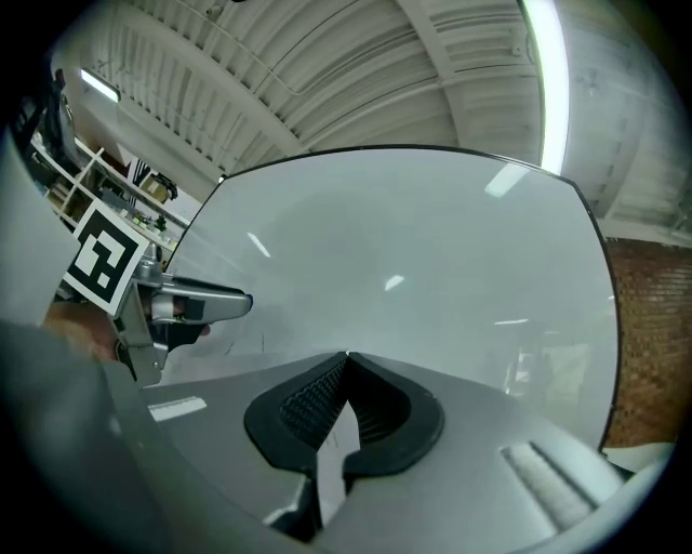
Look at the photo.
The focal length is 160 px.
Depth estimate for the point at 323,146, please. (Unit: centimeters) 148.3 cm.
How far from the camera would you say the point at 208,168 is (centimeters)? 196.0 cm.
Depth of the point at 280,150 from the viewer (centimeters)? 163.6 cm.
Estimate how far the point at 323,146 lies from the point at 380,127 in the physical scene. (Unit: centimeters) 63.3 cm.
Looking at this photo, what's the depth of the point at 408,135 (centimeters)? 116.2 cm.
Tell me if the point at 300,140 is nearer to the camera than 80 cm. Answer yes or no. No.
